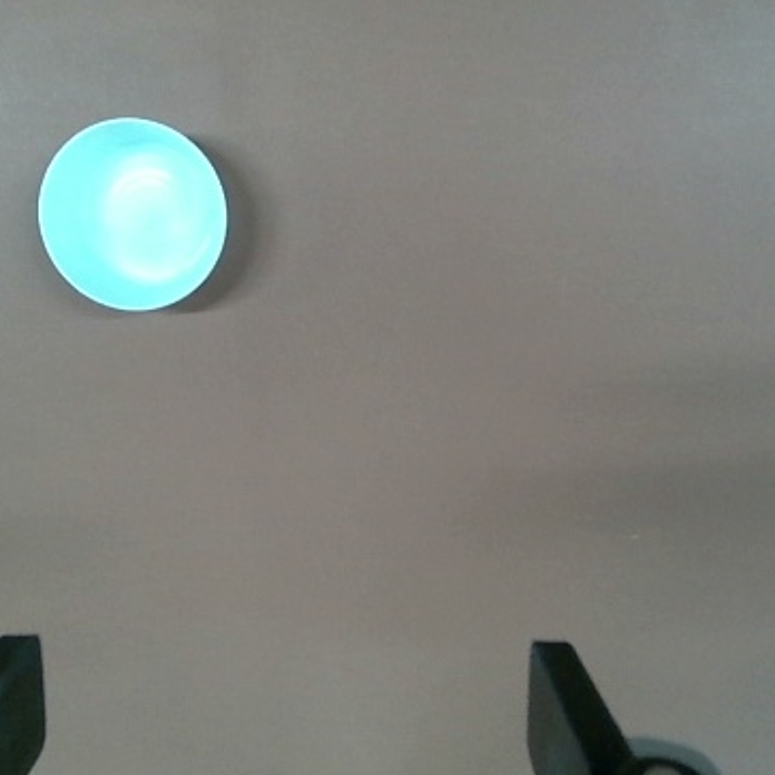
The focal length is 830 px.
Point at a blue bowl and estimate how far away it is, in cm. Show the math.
Position in the image: (133, 195)
Edge pixels: (46, 171), (218, 257)
Size in pixels = √((218 - 46)² + (257 - 171)²) = 192 px
True size ≈ 12.0 cm
Distance = focal length × true size / size in pixels = 830 × 12.0 / 192 = 51.9 cm
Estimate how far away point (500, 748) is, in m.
0.628
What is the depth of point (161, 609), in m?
0.613
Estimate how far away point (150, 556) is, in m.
0.606
